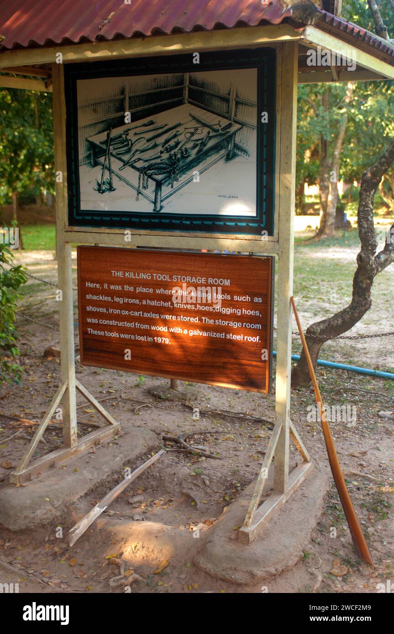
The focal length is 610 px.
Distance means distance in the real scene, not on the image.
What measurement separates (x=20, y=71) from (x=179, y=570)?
413 cm

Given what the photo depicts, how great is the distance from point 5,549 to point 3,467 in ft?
3.35

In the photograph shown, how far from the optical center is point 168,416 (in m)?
6.62

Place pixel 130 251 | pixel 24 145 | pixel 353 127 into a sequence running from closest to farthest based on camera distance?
1. pixel 130 251
2. pixel 24 145
3. pixel 353 127

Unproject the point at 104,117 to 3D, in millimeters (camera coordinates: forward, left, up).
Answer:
(4738, 711, 1537)

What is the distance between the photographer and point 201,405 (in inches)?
276

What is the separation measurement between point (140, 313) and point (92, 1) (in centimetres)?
230

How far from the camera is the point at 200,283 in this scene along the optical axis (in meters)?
4.54

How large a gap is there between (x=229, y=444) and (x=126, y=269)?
6.98 ft

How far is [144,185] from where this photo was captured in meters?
4.63

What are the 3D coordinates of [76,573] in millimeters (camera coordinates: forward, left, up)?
(4207, 825, -1755)

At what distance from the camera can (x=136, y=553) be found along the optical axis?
4.21m

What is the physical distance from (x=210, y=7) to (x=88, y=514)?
357 cm

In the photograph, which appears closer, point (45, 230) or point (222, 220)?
point (222, 220)

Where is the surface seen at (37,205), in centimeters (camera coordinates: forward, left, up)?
(3388, 881, 613)

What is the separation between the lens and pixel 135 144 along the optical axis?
15.2ft

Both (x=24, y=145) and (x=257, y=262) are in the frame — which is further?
(x=24, y=145)

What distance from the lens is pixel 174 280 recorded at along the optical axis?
467 centimetres

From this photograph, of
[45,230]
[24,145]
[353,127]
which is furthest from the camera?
[45,230]

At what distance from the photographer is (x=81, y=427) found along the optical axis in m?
6.16

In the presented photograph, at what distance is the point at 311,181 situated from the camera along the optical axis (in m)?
33.9

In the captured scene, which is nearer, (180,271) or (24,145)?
(180,271)

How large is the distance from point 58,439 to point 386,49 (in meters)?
4.39
